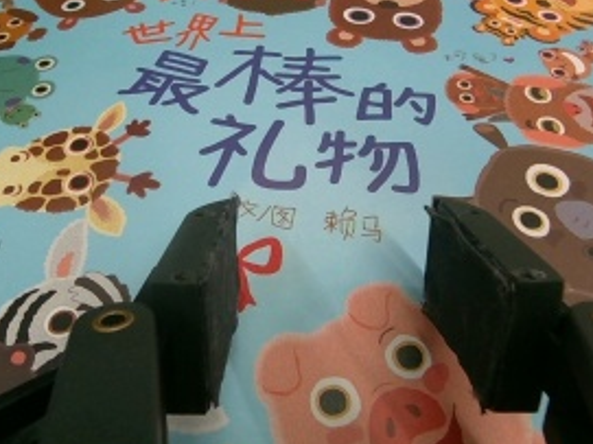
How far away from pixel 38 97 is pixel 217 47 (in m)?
0.06

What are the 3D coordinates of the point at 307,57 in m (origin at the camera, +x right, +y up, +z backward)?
(0.004, 0.056, -0.162)

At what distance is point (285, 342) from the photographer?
0.10 metres

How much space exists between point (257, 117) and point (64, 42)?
0.08 metres

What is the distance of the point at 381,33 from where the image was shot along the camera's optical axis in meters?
0.17

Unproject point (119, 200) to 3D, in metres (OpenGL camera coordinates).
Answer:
(-0.047, 0.006, -0.126)

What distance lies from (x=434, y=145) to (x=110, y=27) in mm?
126

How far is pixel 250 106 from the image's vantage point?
0.484ft

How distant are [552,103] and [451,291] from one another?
96 mm

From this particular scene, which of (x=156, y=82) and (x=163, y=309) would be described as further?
(x=156, y=82)

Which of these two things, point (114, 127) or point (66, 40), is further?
point (66, 40)

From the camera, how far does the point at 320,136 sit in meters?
0.14

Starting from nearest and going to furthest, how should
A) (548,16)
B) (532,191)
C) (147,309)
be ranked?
(147,309)
(532,191)
(548,16)

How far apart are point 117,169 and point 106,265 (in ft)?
0.10

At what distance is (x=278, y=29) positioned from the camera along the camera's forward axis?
6.78 inches

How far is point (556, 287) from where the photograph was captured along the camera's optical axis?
6.5 centimetres

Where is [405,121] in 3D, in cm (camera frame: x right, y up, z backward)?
(3.3, 3.0, -14.3)

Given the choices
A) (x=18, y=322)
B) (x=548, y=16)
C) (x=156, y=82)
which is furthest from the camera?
(x=548, y=16)

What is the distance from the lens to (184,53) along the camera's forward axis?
0.536 feet

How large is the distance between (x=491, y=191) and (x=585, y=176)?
0.092 ft

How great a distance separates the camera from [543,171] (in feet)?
0.43

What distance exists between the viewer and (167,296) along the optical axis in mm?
68

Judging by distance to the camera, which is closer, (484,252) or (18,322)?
(484,252)
